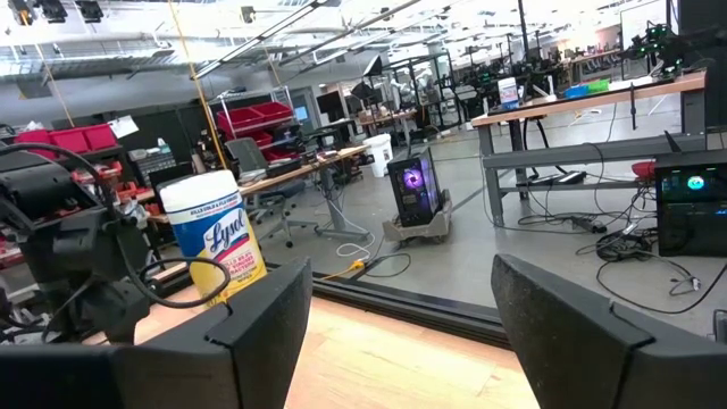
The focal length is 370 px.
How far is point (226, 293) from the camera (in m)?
0.530
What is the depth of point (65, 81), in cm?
404.8
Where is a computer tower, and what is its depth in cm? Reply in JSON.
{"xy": [412, 174], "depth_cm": 250.8}
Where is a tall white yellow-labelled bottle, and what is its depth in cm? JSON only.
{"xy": [202, 202], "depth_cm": 50.3}
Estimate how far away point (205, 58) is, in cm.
456.0
